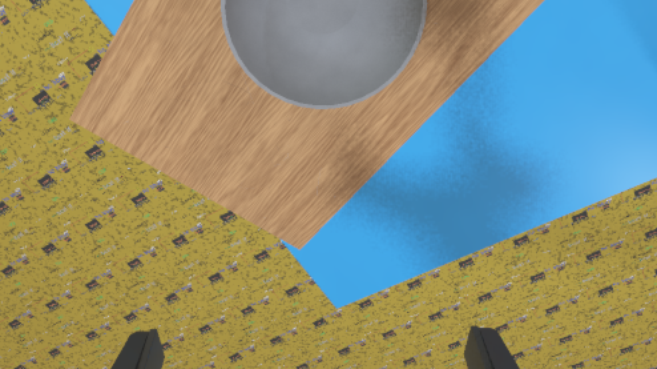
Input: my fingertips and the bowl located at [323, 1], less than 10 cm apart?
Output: No
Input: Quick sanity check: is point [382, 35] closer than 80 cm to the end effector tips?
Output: Yes
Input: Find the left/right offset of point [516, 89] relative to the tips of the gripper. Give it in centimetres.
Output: Right: 18.0 cm
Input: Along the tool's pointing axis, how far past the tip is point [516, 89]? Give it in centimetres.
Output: 33.6 cm
